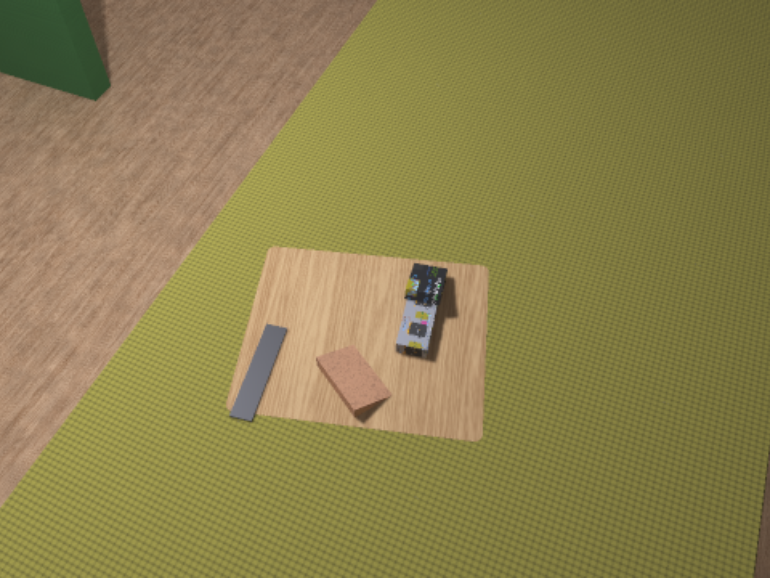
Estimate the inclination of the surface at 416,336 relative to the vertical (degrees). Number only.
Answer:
90
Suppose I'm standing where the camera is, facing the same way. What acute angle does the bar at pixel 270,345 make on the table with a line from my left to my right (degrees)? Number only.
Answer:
76
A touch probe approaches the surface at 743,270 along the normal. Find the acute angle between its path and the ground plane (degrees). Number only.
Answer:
90
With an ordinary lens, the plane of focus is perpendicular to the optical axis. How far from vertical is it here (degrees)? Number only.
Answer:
54
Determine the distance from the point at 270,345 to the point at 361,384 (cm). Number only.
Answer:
14
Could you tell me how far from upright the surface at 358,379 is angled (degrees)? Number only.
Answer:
70
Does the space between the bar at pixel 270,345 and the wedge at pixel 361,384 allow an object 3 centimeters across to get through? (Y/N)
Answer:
Y
